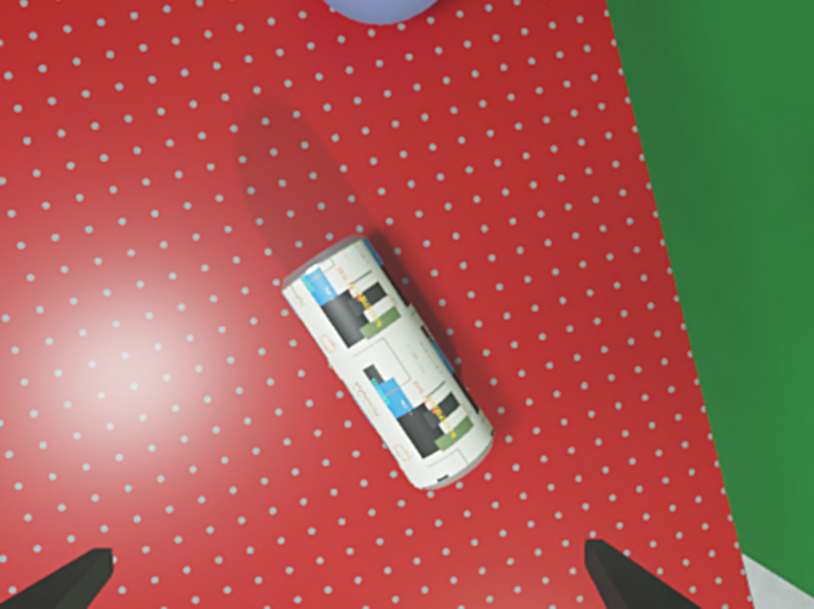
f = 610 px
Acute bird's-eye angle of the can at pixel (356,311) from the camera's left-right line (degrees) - 56 deg
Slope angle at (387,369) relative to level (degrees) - 8 deg
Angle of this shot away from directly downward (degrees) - 7 deg
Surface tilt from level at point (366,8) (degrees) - 82 deg
